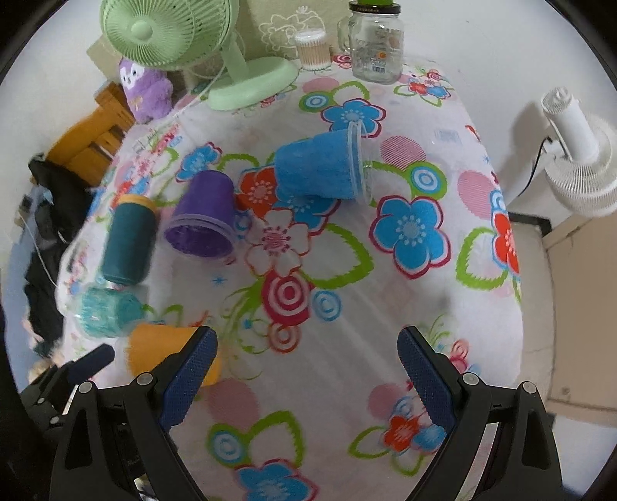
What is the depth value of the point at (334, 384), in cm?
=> 18.1 centimetres
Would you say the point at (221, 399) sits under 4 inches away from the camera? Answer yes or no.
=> No
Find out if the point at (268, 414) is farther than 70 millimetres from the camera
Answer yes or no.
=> Yes
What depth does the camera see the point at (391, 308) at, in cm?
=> 19.1 centimetres
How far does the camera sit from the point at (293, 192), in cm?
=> 21.6 centimetres
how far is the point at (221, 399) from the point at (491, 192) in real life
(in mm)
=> 361 millimetres
